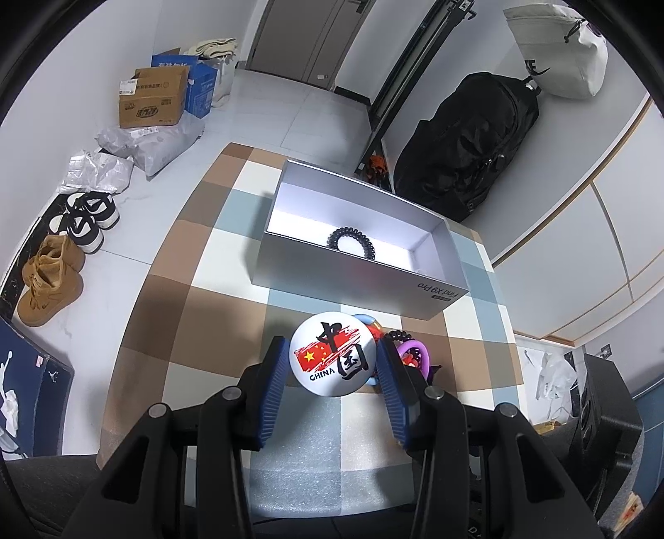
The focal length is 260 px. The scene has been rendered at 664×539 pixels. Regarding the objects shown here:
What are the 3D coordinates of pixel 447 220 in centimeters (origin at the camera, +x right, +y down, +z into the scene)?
(19.3, -10.2, 38.3)

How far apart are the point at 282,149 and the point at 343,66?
1470 mm

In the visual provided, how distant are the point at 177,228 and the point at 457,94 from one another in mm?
636

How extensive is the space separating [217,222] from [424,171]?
48.7 cm

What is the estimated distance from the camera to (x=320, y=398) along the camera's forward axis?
170 millimetres

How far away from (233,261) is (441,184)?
1.591 feet

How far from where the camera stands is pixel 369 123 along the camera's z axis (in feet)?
5.44

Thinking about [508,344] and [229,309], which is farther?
[508,344]

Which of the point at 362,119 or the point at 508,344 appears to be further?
the point at 362,119

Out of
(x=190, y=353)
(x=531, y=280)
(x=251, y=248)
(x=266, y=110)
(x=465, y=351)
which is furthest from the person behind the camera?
(x=266, y=110)

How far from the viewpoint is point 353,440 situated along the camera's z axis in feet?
0.52

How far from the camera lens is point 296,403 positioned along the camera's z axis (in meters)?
0.16

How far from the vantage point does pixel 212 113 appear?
1.03m

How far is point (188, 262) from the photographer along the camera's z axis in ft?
0.60

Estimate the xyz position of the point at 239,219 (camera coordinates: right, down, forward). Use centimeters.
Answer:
(-8.7, -5.9, 22.6)

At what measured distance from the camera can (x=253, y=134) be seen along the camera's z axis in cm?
103.8

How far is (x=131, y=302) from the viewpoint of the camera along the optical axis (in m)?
0.50

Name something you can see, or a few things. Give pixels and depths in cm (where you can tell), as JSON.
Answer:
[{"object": "black backpack", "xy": [469, 140], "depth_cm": 40.3}, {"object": "grey door", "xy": [307, 37]}, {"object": "round China badge", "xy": [333, 358], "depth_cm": 11.3}, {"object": "pale tiled floor", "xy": [270, 108], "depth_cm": 126.2}]
